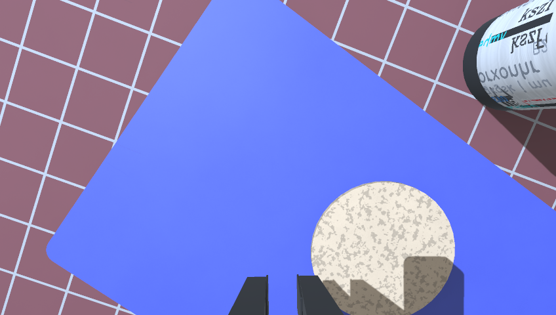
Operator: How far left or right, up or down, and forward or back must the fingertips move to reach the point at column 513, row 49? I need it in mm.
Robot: right 124 mm / up 103 mm / forward 56 mm
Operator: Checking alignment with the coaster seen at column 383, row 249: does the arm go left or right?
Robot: right
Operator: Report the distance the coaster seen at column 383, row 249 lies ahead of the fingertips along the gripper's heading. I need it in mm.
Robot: 96 mm
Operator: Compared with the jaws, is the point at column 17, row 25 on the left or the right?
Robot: left
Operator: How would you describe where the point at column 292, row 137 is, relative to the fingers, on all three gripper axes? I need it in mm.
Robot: right 10 mm / up 54 mm / forward 101 mm
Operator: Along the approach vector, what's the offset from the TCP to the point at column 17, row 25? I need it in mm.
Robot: 102 mm
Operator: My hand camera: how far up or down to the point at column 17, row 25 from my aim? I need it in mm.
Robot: up 127 mm
